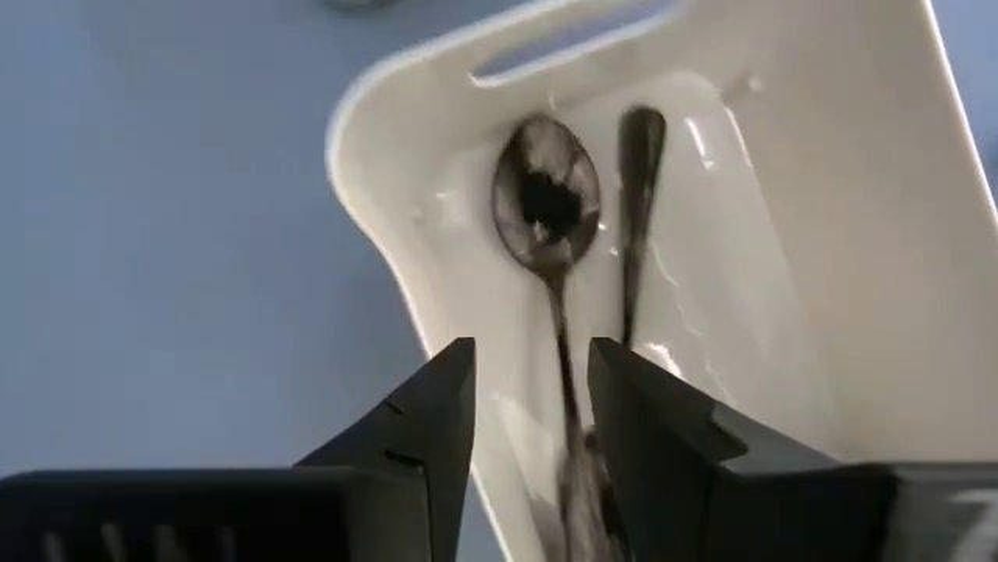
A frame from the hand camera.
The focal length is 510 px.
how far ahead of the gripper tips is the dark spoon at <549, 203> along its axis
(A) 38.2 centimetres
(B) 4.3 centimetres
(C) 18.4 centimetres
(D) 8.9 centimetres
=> (D)
